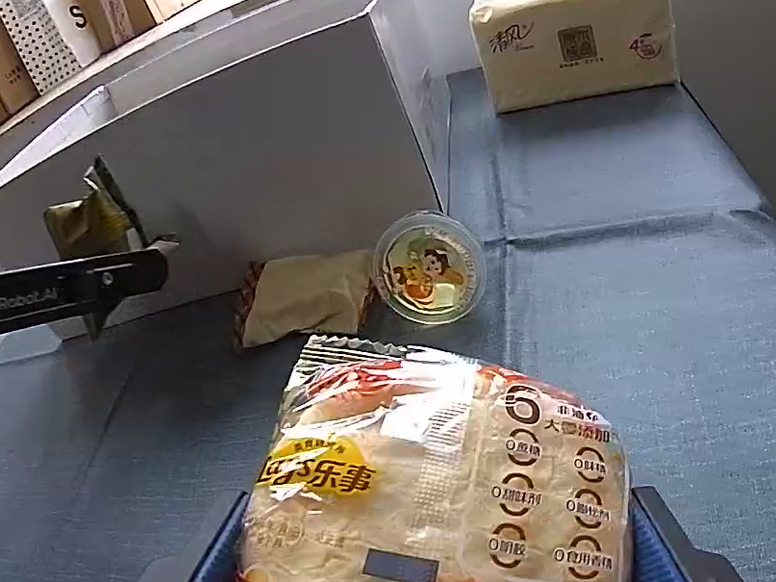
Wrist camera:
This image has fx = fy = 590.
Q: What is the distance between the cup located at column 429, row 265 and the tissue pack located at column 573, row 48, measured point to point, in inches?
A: about 8.4 inches
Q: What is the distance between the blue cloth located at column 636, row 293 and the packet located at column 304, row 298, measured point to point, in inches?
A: about 5.7 inches
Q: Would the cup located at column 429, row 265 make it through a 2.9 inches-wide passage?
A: yes
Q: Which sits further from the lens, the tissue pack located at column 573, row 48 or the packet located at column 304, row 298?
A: the tissue pack
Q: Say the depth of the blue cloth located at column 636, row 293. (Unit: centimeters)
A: about 22.9 centimeters
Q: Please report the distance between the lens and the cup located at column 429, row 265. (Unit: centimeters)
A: about 24.6 centimeters
